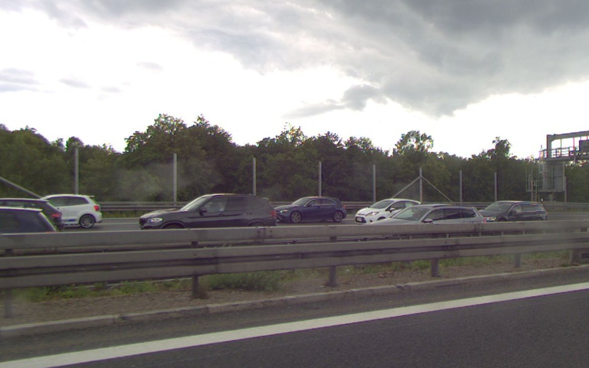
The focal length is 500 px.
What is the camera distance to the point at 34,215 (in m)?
10.7

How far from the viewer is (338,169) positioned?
2986 inches

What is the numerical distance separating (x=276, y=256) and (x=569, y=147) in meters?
53.5

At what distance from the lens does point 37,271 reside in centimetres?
539

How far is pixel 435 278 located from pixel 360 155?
7246 centimetres

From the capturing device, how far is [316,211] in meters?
27.6

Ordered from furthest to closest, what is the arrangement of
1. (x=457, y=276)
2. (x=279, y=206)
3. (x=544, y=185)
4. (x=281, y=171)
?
(x=281, y=171), (x=544, y=185), (x=279, y=206), (x=457, y=276)

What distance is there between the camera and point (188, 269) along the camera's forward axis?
236 inches

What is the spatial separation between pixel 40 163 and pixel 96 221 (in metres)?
41.4

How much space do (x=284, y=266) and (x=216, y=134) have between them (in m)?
73.3

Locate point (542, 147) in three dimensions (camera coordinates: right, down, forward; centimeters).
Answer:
(2765, -398, 5356)

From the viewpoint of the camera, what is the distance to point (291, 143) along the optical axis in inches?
2972

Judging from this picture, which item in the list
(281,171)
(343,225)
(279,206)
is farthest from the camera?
(281,171)

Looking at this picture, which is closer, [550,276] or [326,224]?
[326,224]

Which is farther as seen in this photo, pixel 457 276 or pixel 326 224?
pixel 457 276

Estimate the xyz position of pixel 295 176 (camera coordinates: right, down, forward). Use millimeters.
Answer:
(239, -950, 67185)

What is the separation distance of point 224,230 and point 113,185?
61.7 m

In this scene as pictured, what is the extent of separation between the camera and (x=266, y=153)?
68912mm

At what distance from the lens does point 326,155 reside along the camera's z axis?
77104 mm

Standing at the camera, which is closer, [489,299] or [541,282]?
[489,299]

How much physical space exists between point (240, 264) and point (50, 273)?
2101 millimetres

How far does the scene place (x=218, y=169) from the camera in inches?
3032

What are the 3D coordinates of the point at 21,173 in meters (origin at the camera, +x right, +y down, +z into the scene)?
(-20.88, -0.75, 39.46)
